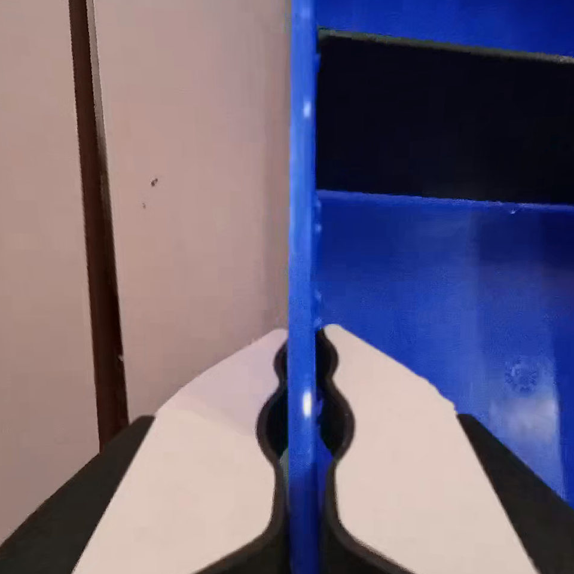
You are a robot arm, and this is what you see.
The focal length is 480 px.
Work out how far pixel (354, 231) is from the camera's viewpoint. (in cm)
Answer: 21 cm
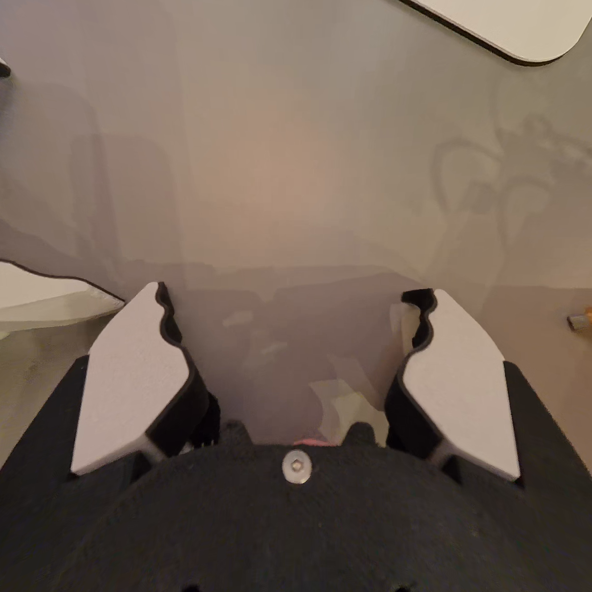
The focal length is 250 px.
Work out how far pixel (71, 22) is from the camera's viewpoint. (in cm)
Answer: 14 cm
